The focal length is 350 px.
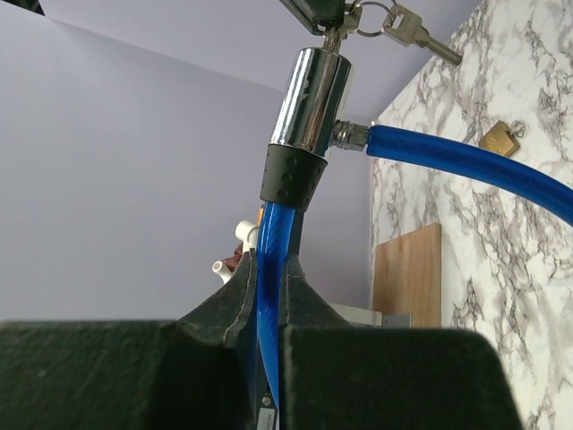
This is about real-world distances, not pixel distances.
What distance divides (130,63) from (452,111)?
0.801 meters

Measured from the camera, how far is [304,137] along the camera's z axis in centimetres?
12.8

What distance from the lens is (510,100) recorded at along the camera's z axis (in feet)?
1.883

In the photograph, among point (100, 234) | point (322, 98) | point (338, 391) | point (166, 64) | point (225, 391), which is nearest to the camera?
point (338, 391)

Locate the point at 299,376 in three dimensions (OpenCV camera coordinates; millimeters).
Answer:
(1, 14, 31)

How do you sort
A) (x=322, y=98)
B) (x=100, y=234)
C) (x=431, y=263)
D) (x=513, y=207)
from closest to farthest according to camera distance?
(x=322, y=98)
(x=513, y=207)
(x=431, y=263)
(x=100, y=234)

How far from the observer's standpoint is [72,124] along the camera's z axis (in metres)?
0.810

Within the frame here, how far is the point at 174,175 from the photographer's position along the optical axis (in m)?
0.844

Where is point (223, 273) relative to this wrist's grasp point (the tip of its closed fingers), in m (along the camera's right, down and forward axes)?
(-0.102, 0.071, 0.433)

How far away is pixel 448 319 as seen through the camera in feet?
1.975

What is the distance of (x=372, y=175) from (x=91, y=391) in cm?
102.5

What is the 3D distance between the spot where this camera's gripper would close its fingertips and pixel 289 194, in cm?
3.4

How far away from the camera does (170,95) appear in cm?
91.6

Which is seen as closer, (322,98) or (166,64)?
(322,98)

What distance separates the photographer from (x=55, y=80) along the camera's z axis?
32.81 inches

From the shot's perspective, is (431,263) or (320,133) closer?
(320,133)

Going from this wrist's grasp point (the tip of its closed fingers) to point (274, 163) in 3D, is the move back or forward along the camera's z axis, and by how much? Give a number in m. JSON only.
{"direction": "back", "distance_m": 0.018}

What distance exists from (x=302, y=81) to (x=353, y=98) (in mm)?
981

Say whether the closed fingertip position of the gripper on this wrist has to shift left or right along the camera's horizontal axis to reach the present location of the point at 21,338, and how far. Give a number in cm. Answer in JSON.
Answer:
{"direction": "left", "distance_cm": 1.9}

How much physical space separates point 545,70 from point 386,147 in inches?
21.96

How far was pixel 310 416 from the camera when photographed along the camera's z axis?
0.095 feet

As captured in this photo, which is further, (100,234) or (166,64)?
(166,64)

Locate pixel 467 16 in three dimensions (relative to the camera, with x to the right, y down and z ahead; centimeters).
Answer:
(39.7, -44.9, 76.9)

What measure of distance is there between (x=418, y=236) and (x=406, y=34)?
609 mm

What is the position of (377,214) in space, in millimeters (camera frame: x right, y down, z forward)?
(235, -13, 933)

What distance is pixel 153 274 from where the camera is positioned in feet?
2.465
